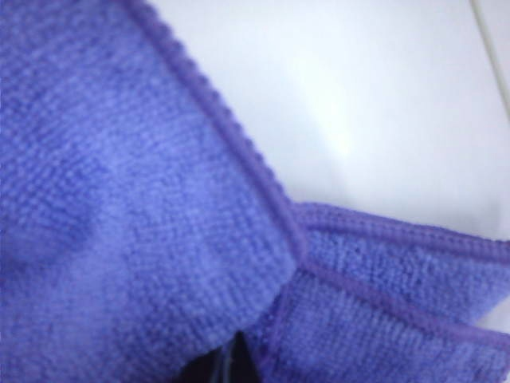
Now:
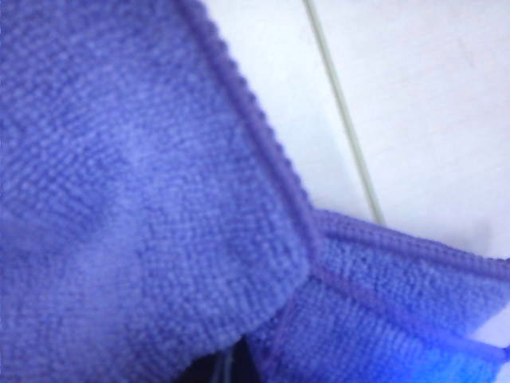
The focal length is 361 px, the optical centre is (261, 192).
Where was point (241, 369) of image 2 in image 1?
on the gripper
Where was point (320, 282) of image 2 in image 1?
moved
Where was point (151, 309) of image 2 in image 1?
moved
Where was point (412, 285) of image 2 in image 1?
moved
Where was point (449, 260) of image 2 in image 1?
moved
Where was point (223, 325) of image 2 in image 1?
moved
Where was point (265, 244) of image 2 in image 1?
moved
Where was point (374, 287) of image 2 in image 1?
moved
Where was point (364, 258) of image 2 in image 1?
moved
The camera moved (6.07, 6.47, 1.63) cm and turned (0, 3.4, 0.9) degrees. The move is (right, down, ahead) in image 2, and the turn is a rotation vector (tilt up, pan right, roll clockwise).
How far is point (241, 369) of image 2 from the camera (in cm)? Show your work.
Same point in image 1: it moves with the camera, so can't triangulate
Estimated depth ≈ 7.9 cm
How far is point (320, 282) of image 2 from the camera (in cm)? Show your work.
Same point in image 1: it moved, so can't triangulate
Estimated depth ≈ 10.7 cm
